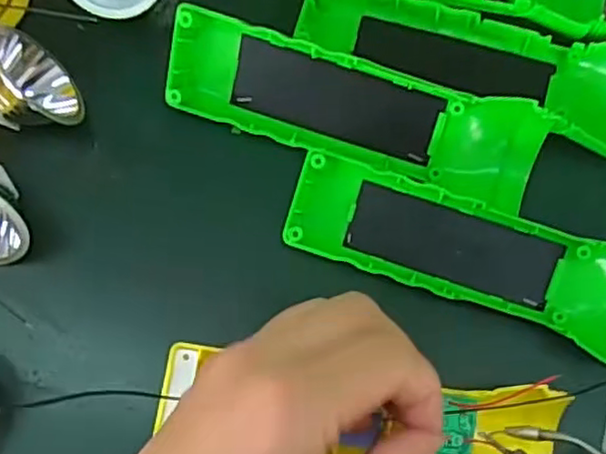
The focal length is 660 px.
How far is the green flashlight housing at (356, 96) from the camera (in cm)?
28.2
